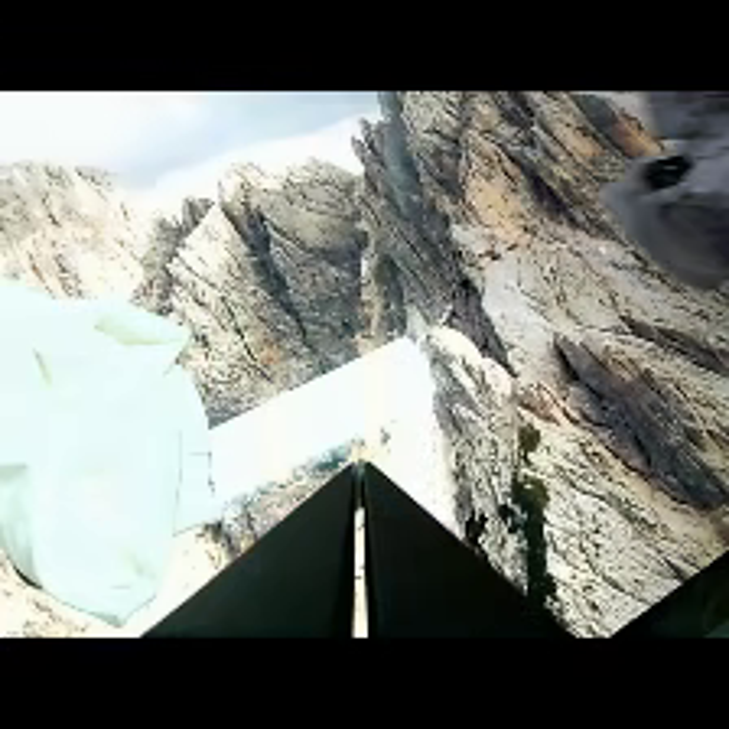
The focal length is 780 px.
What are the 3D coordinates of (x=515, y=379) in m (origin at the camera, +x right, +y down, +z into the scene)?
(0.151, 0.002, 0.674)

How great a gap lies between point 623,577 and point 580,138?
456 mm

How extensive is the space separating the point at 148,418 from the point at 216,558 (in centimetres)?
12.4

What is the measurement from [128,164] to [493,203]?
351mm

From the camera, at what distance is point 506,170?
782 millimetres

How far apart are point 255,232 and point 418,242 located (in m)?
0.15

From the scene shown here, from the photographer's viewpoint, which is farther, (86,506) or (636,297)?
(636,297)

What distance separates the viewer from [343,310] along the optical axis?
69.2 cm

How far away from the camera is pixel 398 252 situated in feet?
2.39

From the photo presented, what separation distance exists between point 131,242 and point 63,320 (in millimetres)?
112

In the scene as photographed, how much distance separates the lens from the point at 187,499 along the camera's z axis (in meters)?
0.60

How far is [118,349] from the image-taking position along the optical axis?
0.64 m

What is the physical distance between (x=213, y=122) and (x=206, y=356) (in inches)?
10.32

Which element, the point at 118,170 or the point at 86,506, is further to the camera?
the point at 118,170

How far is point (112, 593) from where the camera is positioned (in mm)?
547

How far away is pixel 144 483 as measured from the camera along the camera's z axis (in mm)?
593

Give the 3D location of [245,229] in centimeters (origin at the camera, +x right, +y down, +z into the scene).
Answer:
(-8.7, -13.6, 71.9)

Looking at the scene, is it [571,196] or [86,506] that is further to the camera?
[571,196]

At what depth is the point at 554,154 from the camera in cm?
79.8

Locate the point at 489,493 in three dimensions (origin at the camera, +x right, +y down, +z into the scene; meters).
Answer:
(0.119, 0.092, 0.623)

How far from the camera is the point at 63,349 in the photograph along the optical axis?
61.1 centimetres
